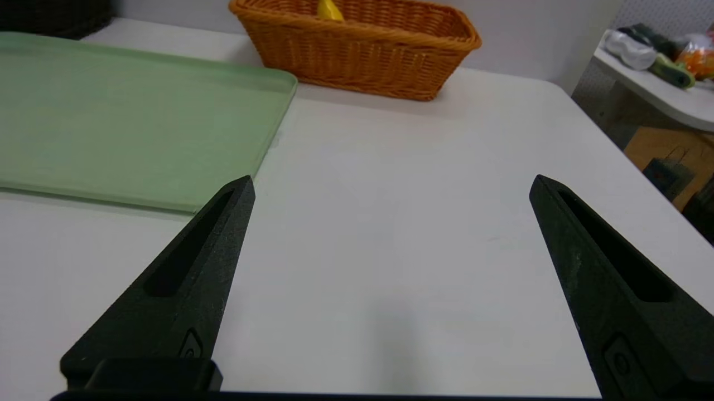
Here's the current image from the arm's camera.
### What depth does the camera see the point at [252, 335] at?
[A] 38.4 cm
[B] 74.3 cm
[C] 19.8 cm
[C] 19.8 cm

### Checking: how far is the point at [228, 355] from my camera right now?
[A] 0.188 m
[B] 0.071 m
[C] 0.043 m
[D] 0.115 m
[A] 0.188 m

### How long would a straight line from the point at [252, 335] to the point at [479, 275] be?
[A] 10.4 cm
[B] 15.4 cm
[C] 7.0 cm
[B] 15.4 cm

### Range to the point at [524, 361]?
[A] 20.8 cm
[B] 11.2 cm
[A] 20.8 cm

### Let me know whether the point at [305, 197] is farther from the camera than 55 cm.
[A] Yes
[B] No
[B] No

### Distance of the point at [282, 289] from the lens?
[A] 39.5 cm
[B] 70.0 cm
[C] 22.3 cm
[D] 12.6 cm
[C] 22.3 cm

